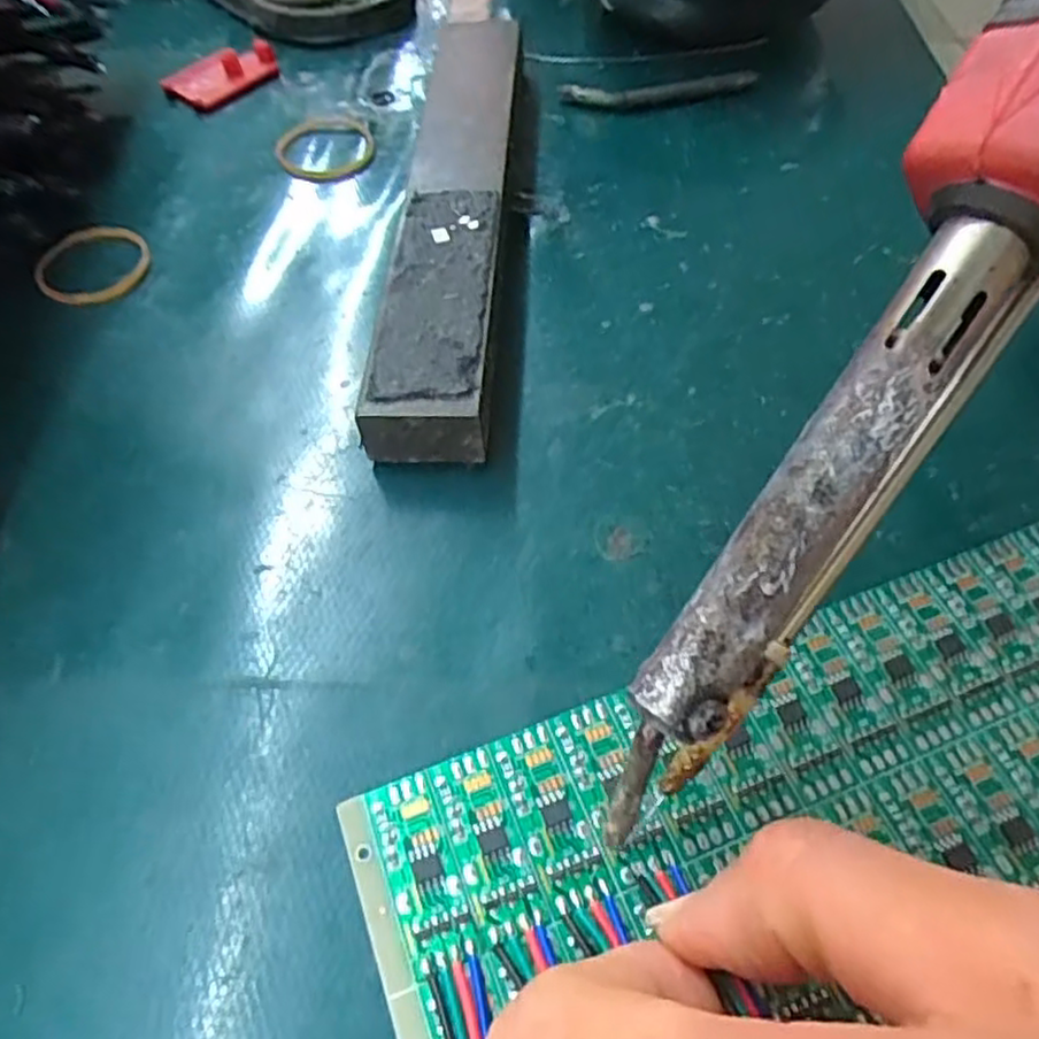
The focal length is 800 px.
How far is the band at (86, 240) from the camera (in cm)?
24.1
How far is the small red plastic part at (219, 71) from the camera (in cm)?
31.1
